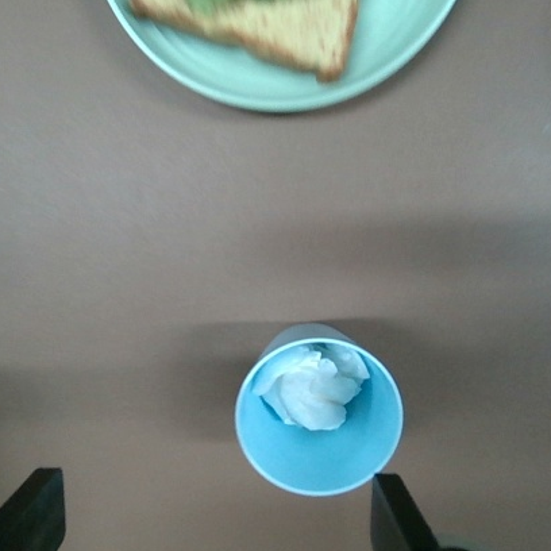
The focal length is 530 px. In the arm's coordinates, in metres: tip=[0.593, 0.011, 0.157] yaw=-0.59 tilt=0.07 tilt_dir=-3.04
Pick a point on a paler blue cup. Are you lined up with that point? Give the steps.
Paler blue cup: at (320, 461)
Spot straight below the gripper: (242, 397)
Error right in the picture ≈ 0.041 m
Error up in the picture ≈ -0.035 m
Picture right, in the arm's axes = (cos(yaw), sin(yaw)) = (cos(-0.59), sin(-0.59)) = (0.831, -0.556)
Picture up, in the arm's axes = (-sin(yaw), cos(yaw)) = (0.556, 0.831)
Move = error right * picture right + error up * picture up = 0.041 * (0.831, -0.556) + (-0.035) * (0.556, 0.831) = (0.015, -0.052) m
Target = tip + move = (0.593, 0.011) + (0.015, -0.052) = (0.608, -0.041) m
Distance to move = sqrt(0.015^2 + (-0.052)^2) = 0.054 m
Lined up (within 0.02 m)? 0.054 >= 0.02, so no
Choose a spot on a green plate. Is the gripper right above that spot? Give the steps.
Green plate: at (411, 29)
Spot straight below the gripper: (242, 397)
Error right in the picture ≈ 0.089 m
Error up in the picture ≈ 0.188 m
Picture right, in the arm's axes = (cos(yaw), sin(yaw)) = (cos(-0.59), sin(-0.59)) = (0.831, -0.556)
Picture up, in the arm's axes = (-sin(yaw), cos(yaw)) = (0.556, 0.831)
Move = error right * picture right + error up * picture up = 0.089 * (0.831, -0.556) + 0.188 * (0.556, 0.831) = (0.178, 0.107) m
Target = tip + move = (0.593, 0.011) + (0.178, 0.107) = (0.771, 0.118) m
Distance to move = sqrt(0.178^2 + 0.107^2) = 0.208 m
Lined up (within 0.02 m)? 0.208 >= 0.02, so no
